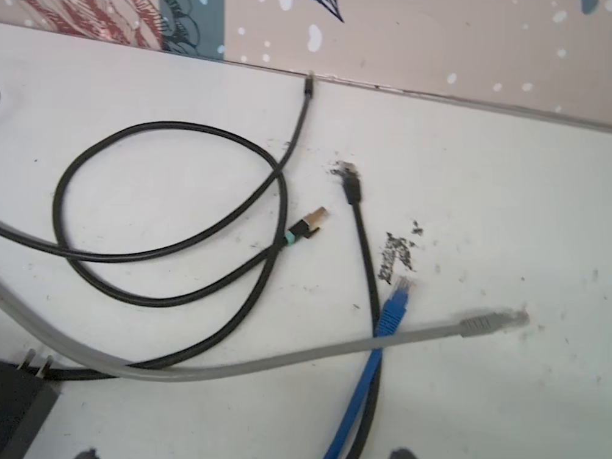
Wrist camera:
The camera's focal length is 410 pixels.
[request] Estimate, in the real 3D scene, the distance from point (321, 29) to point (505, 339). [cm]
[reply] ~36.7 centimeters.
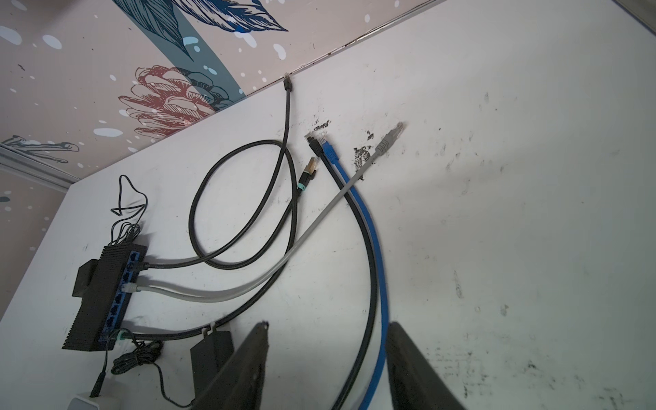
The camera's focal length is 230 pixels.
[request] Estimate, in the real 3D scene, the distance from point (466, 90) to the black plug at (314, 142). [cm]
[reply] ~19.0 centimeters.
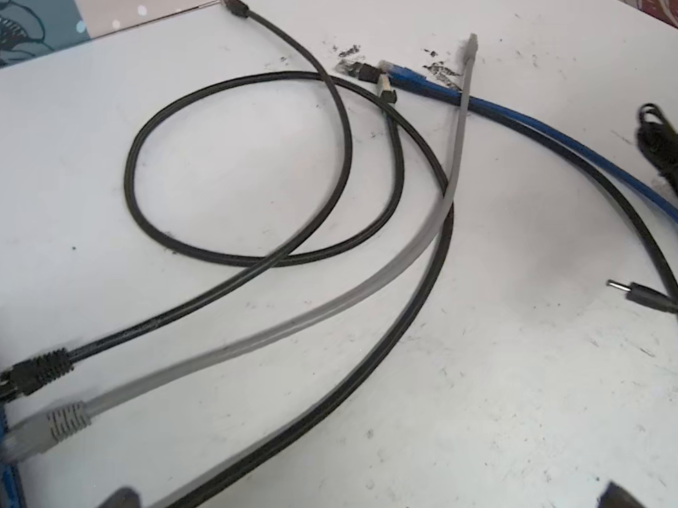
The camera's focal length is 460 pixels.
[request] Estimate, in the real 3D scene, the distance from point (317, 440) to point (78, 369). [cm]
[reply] ~12.9 centimeters.
